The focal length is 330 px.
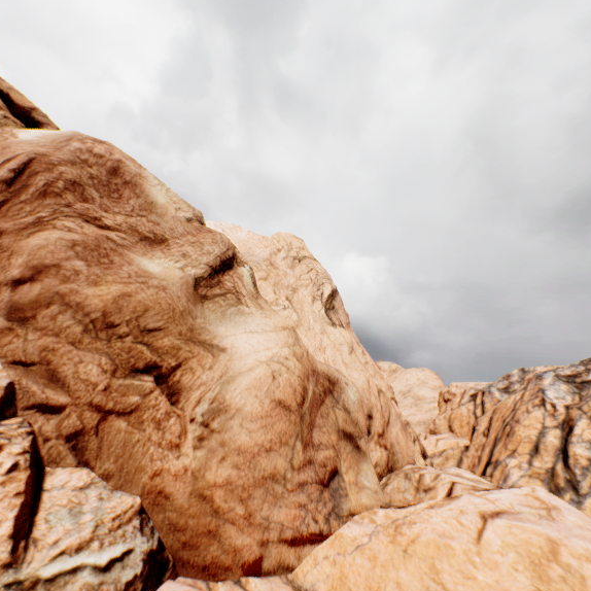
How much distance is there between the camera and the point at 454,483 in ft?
34.6

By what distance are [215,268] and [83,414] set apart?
229 inches

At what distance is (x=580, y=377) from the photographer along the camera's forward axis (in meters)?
22.0

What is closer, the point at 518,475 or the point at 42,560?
the point at 42,560

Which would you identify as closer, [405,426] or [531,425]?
[405,426]

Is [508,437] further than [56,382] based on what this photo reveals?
Yes

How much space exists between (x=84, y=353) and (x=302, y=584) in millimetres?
8340

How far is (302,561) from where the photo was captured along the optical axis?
9304 mm

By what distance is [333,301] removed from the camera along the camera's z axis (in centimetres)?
2065

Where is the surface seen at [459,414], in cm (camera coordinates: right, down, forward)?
(1967, 1421, 3895)

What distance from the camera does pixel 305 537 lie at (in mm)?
9381

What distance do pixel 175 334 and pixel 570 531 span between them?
11.2 m

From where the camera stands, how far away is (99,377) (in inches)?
341

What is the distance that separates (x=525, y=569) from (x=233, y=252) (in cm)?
1204

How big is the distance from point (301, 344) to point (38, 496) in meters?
7.66

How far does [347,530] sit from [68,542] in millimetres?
7128

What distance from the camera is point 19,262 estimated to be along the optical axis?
30.2 feet

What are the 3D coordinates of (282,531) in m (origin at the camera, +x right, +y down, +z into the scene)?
(-0.34, 6.51, 9.16)

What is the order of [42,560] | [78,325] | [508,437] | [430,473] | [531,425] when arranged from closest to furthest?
[42,560] < [78,325] < [430,473] < [531,425] < [508,437]

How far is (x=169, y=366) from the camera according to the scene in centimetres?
935

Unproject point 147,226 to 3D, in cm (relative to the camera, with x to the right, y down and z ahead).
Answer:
(-528, -249, 1195)

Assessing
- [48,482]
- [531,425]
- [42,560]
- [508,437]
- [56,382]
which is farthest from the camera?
[508,437]

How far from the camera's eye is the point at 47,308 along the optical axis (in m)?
8.91
